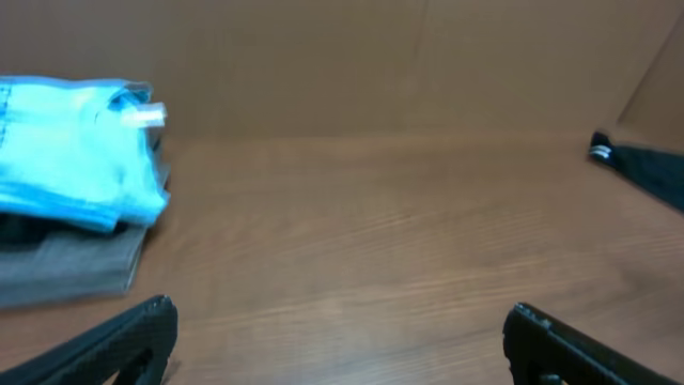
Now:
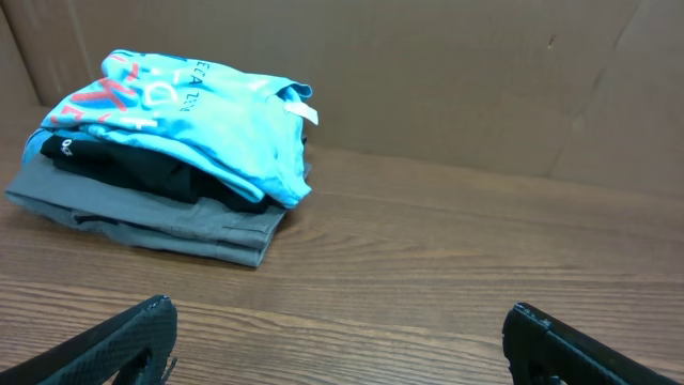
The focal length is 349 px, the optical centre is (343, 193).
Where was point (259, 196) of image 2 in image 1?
[110, 225]
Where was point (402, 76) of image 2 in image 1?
[245, 62]
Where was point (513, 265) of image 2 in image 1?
[365, 226]
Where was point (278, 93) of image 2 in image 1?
[110, 104]
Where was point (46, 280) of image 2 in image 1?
out of view
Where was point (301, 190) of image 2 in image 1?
[158, 206]
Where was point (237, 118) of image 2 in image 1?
[63, 148]
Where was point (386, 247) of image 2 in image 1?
[254, 238]
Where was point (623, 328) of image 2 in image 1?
[444, 258]
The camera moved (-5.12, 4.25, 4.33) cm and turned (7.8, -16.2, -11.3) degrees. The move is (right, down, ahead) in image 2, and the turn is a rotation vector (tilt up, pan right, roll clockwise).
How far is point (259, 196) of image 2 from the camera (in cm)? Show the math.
Same point in image 1: (110, 225)
Lens distortion: small
Without the rotation = (110, 225) rotated by (-7.8, 16.2, 11.3) degrees = (225, 234)
Shift in y = 234 − 196 = 38 px
Pixels from centre = 234 − 193 = 41 px
Depth = (focal length × move down − pixels from centre × move ahead) / shift = (349 × 4.25 − 41 × 4.33) / 38 = (1483.25 − 177.53) / 38 = 1305.72 / 38 = 34.4 cm
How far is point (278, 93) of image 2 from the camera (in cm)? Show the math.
Same point in image 1: (110, 104)
Lens distortion: small
Without the rotation = (110, 104) rotated by (-7.8, 16.2, 11.3) degrees = (250, 132)
Shift in y = 132 − 93 = 39 px
Pixels from centre = 132 − 193 = -61 px
Depth = (focal length × move down − pixels from centre × move ahead) / shift = (349 × 4.25 − (-61) × 4.33) / 39 = (1483.25 − (-264.13)) / 39 = 1747.38 / 39 = 44.8 cm
